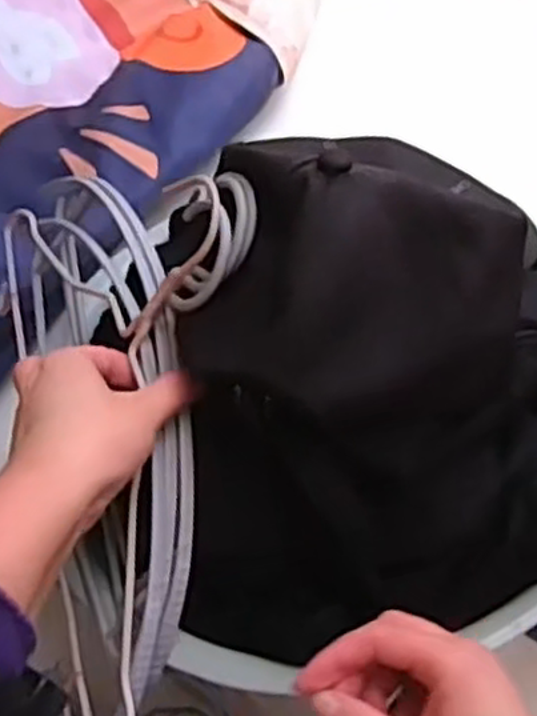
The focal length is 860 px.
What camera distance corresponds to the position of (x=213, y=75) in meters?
0.871

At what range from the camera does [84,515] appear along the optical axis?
1.287 feet

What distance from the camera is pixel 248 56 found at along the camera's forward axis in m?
0.893

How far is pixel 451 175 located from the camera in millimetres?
478

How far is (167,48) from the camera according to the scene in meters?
0.883

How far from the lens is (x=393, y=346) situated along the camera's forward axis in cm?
40.6

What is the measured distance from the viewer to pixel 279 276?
15.99 inches

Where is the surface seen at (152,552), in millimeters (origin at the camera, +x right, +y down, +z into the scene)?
(-57, 100, 447)

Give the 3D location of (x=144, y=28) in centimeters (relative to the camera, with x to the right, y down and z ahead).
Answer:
(-12.3, -33.8, 93.0)

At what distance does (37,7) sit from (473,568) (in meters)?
0.731

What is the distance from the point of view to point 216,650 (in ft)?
1.515

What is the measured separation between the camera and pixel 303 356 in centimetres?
39.6

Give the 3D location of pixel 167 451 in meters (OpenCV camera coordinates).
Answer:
(-0.051, 0.050, 0.462)
